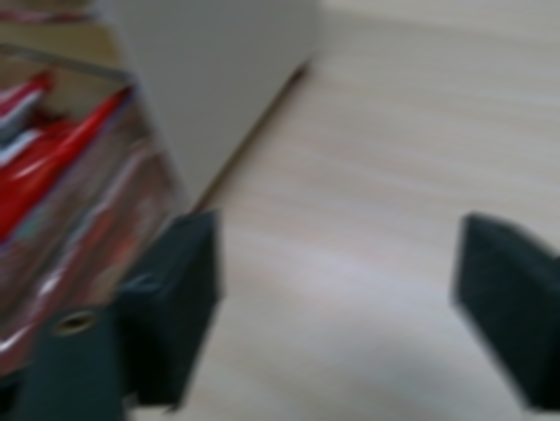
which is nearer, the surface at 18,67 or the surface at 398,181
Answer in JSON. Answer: {"estimate": "surface at 18,67"}
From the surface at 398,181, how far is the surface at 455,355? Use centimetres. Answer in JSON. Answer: {"estimate_cm": 8.9}
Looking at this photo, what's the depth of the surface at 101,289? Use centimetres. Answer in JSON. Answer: {"estimate_cm": 14.7}
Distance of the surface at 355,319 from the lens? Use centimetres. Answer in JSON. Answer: {"estimate_cm": 16.3}
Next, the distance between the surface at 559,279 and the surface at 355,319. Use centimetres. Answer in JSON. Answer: {"estimate_cm": 10.2}
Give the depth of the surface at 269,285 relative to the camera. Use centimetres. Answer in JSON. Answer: {"estimate_cm": 17.7}
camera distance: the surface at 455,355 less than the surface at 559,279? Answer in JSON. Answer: {"estimate": false}
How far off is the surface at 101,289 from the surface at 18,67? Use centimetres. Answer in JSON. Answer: {"estimate_cm": 9.2}
